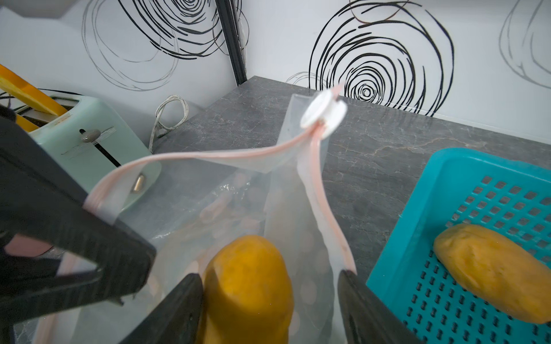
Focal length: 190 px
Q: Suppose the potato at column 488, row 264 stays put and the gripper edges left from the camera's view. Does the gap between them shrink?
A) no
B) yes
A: A
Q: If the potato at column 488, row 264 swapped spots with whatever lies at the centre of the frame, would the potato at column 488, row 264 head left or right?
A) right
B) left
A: B
